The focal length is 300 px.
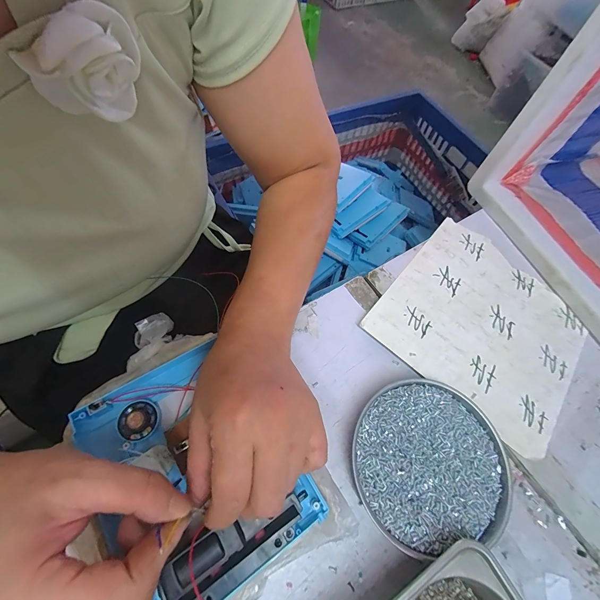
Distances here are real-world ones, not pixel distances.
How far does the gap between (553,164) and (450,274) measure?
0.25 meters

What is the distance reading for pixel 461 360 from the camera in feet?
1.06

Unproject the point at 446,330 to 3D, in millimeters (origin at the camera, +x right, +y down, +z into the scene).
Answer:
(163, 34, 336)

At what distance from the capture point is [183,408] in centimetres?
24.9

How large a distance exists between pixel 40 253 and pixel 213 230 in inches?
8.92

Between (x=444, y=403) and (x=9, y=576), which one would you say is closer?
(x=9, y=576)

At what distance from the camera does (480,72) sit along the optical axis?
6.572 ft

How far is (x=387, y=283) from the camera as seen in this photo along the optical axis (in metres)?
0.36

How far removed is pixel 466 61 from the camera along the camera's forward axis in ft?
6.83

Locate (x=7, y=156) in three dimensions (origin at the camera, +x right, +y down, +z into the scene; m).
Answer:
(-0.156, -0.077, 0.161)

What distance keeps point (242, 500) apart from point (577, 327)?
16.49 inches

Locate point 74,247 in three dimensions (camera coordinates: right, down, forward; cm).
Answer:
(-15.1, -3.5, 20.1)

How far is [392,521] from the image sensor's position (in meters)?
0.24

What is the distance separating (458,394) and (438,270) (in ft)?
0.50

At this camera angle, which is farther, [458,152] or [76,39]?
[458,152]

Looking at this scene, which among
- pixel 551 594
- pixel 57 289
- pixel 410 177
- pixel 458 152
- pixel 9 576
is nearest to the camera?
pixel 9 576

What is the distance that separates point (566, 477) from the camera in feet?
0.93

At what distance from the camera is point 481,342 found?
1.101 feet

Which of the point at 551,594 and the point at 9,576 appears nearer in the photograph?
the point at 9,576

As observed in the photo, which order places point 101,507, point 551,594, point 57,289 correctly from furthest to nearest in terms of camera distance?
point 551,594 → point 57,289 → point 101,507

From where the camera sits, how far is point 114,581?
132mm

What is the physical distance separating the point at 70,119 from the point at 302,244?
0.591ft

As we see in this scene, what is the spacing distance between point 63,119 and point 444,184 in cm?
115.7
